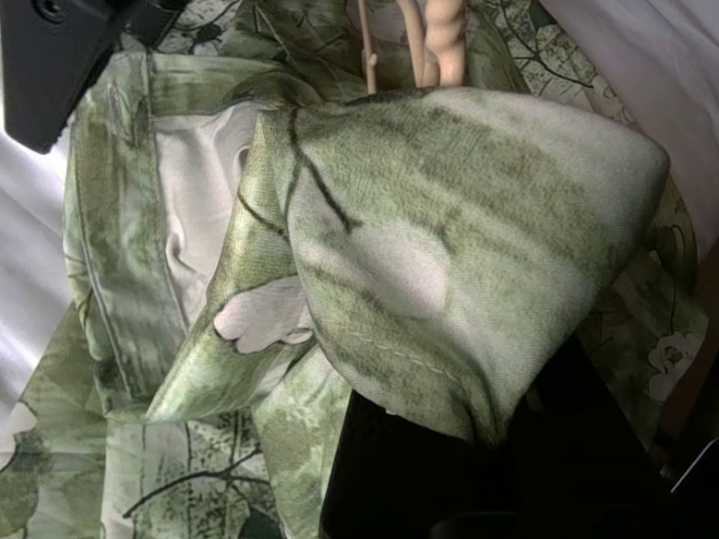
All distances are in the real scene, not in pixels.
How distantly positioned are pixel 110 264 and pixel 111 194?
27 millimetres

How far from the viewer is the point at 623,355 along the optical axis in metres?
0.305

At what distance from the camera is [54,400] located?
237 millimetres

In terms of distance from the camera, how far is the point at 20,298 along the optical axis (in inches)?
9.71

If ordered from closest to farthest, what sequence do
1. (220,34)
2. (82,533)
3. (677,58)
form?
(82,533), (220,34), (677,58)

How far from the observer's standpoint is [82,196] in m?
0.228

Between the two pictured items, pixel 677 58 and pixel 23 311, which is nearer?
pixel 23 311

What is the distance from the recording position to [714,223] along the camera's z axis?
0.361 m

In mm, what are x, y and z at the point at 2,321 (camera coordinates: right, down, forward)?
(-141, 21, 243)

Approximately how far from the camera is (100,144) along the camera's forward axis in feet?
0.756

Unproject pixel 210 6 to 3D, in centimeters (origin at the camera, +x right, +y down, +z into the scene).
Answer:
(-7.5, -13.3, 30.3)

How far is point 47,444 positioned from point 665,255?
1.031 feet

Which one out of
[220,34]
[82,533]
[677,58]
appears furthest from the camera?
[677,58]

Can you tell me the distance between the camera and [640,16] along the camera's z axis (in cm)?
36.4

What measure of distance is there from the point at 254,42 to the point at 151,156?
6.9 centimetres

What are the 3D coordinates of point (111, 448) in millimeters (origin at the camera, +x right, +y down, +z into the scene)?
(-96, 69, 235)

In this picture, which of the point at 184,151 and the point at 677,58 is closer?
the point at 184,151

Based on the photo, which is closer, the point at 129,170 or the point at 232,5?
the point at 129,170

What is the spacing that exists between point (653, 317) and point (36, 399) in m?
0.291

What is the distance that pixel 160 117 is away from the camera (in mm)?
236

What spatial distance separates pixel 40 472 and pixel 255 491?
79 millimetres

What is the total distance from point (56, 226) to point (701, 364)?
0.350 meters

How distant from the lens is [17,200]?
25.9 centimetres
